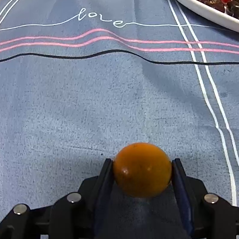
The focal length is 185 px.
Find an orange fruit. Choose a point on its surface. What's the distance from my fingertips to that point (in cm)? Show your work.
Where the fingertips would meet: at (141, 163), depth ≈ 13.1 cm
Orange fruit: at (142, 169), depth ≈ 10.2 cm
Forward = object depth − fingertip depth = 10.2 − 13.1 = -2.9 cm
Right of the fingertips ≈ 0.1 cm
Down from the fingertips ≈ -0.4 cm
Straight-line distance = √(forward² + right² + down²) = √((-2.9)² + 0.1² + (-0.4)²) = 2.9 cm
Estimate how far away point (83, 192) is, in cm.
8.3
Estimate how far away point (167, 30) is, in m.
0.216
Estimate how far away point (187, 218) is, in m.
0.070
